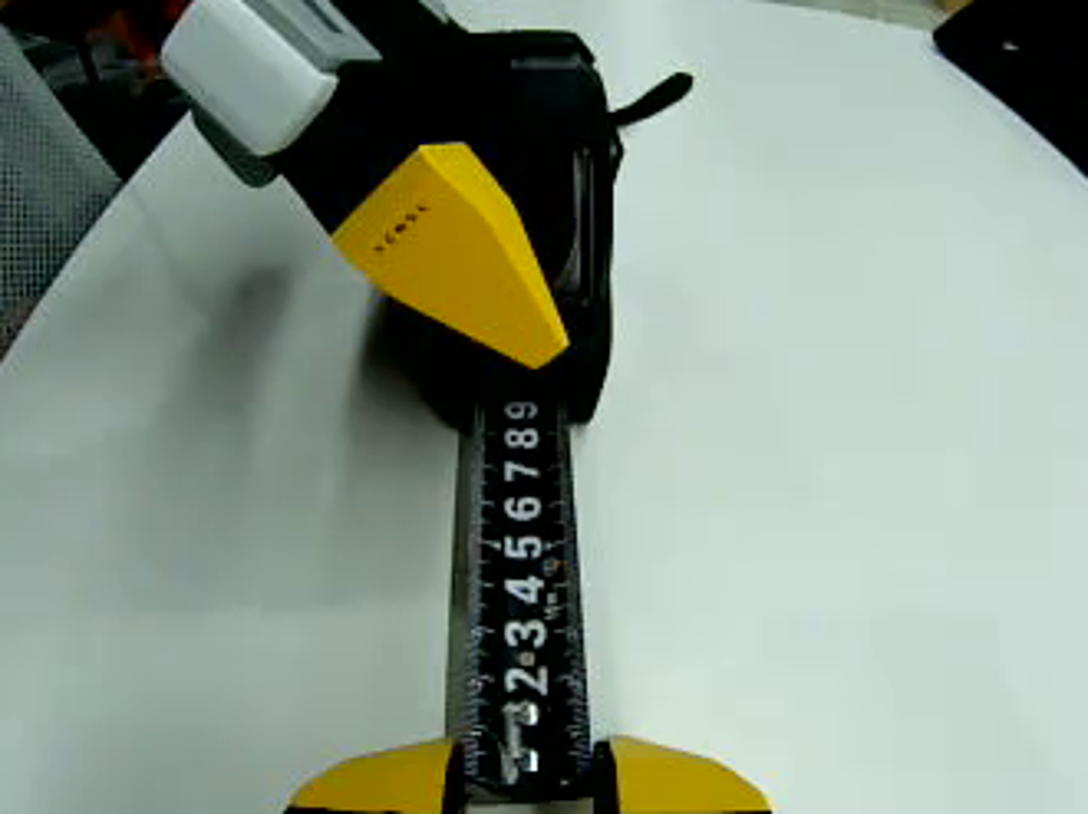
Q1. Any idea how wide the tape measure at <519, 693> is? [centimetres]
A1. 2.3 cm

